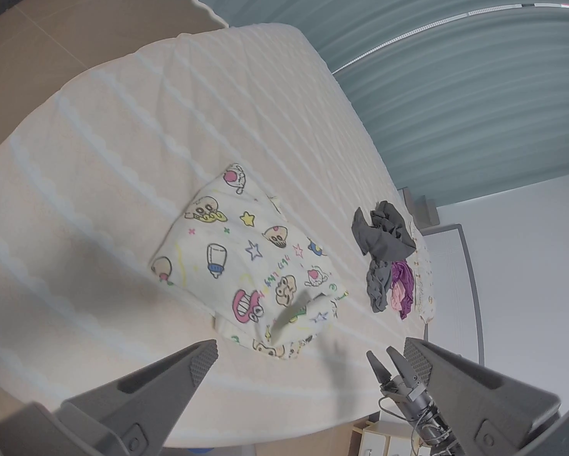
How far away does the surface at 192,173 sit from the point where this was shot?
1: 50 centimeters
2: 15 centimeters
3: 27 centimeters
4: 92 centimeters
3
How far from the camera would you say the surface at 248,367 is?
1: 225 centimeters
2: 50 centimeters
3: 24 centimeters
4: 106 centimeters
3
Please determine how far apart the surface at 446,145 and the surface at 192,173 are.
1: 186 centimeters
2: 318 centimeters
1
